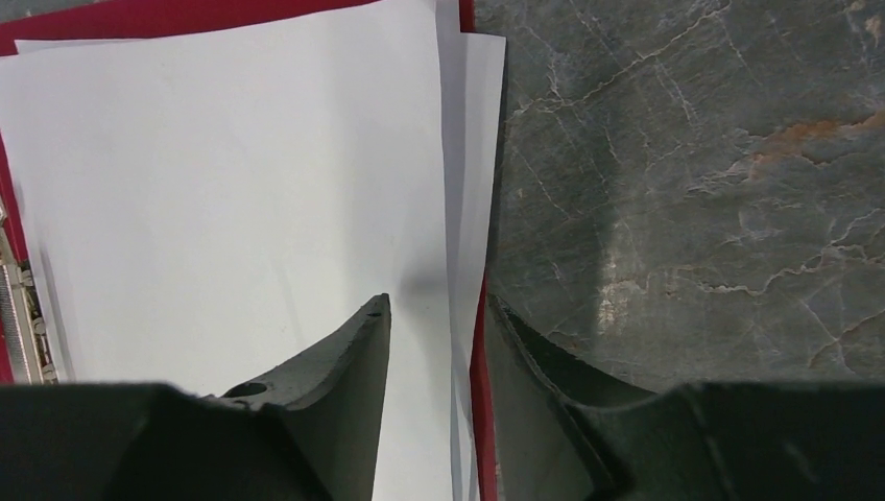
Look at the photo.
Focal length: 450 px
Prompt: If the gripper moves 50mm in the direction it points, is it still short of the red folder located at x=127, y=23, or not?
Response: yep

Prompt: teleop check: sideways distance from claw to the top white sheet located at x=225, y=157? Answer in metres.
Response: left 0.086m

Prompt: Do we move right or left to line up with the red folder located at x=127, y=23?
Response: left

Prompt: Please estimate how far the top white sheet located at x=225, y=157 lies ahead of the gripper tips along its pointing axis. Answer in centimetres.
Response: 6.3cm

